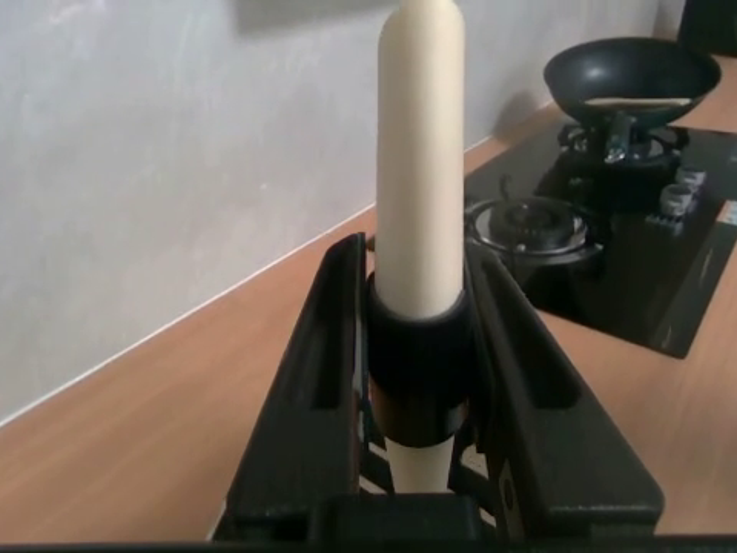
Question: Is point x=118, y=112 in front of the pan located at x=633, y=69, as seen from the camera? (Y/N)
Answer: Y

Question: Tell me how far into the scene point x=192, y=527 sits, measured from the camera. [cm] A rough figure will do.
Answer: 38 cm

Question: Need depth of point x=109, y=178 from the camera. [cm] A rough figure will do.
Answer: 51 cm

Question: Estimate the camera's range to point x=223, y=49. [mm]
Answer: 557 mm

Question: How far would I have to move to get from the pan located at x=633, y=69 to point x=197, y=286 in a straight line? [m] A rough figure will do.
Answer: 0.91 m

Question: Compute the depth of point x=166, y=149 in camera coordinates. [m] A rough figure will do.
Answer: 0.54 m

